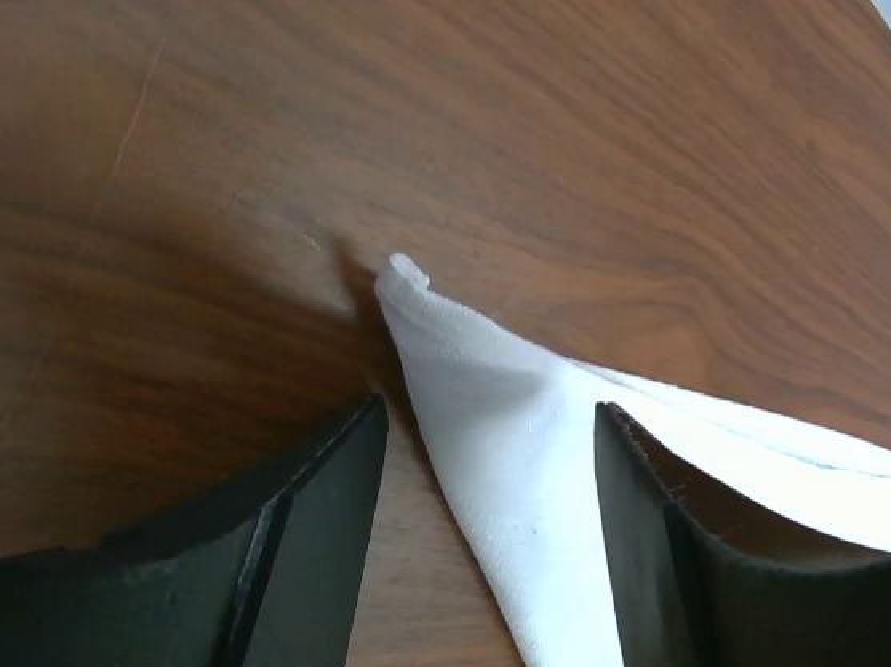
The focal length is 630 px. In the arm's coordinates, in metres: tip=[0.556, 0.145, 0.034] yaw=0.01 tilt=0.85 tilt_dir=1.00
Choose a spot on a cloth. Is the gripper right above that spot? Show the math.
Cloth: pixel (503, 407)
Where the gripper would land: (463, 398)
Offset right in the picture ≈ 0.012 m
Offset up in the picture ≈ -0.005 m
Picture right, in the arm's axes = (cos(yaw), sin(yaw)) = (cos(0.01), sin(0.01)) = (1.000, 0.010)
Picture up, in the arm's axes = (-sin(yaw), cos(yaw)) = (-0.010, 1.000)
Move = offset right × picture right + offset up × picture up = 0.012 × (1.000, 0.010) + (-0.005) × (-0.010, 1.000) = (0.012, -0.005) m
Goal = tip + move = (0.556, 0.145) + (0.012, -0.005) = (0.568, 0.140) m
Distance to move = √(0.012² + (-0.005)²) = 0.013 m
Lined up (within 0.02 m)? 0.013 < 0.02, so yes
